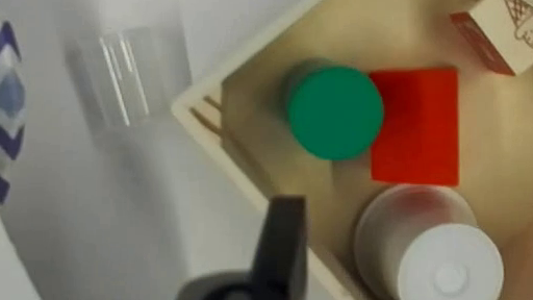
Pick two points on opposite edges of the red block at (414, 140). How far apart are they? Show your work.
True span ≈ 4.0 cm
Endpoints: (414, 70), (414, 183)
Apparent span = 183 - 70 = 113 px
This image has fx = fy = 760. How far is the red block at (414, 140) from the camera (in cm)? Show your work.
Depth = focal length * true span / apparent span = 760 * 4.0 / 113 = 26.9 cm
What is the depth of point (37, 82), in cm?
28.0
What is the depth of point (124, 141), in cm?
28.7
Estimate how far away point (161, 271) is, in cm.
29.4
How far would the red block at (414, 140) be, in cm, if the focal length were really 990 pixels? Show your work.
Depth = focal length * true span / apparent span = 990 * 4.0 / 113 = 35.0 cm
